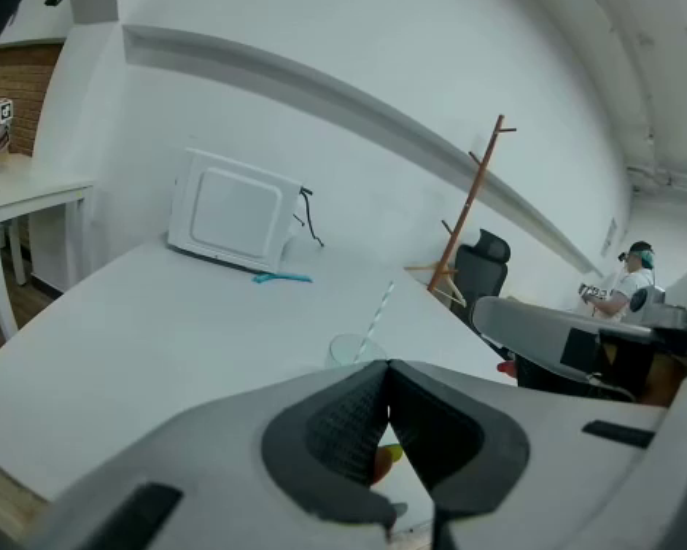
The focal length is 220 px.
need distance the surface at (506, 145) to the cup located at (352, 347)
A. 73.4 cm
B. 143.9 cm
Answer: B.
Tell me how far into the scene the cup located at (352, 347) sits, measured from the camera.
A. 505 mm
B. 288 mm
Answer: B.
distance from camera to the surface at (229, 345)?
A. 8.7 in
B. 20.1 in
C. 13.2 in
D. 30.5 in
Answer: C.
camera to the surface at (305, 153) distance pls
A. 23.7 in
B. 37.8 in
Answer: B.
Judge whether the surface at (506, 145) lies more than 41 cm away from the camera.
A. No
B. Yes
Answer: B.
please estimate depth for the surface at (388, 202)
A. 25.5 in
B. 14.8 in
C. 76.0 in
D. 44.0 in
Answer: D.
